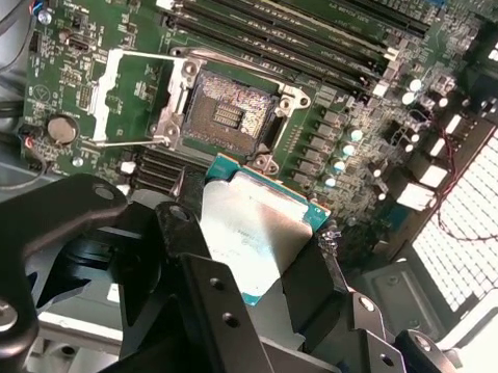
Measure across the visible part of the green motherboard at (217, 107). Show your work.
True size ≈ 30.0 cm
Edge pixels: (25, 107), (442, 107)
Size in the image = 442 − 25 = 417 px
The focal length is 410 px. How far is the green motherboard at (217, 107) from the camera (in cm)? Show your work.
Distance from the camera = focal length × true size / size in the image = 410 × 30.0 / 417 = 29.5 cm
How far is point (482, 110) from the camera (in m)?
0.27
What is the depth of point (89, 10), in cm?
26.3
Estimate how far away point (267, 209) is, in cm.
14.1
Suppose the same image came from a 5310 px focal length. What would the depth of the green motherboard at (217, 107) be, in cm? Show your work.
Distance from the camera = focal length × true size / size in the image = 5310 × 30.0 / 417 = 382.0 cm
